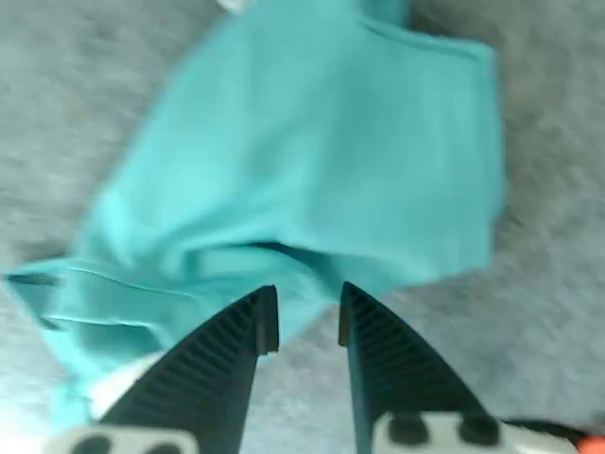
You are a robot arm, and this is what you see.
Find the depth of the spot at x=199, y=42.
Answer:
177 mm.
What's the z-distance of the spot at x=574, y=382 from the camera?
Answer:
242 mm.
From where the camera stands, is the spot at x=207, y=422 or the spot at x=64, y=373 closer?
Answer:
The spot at x=207, y=422.
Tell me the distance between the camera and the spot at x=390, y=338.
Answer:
106 mm.
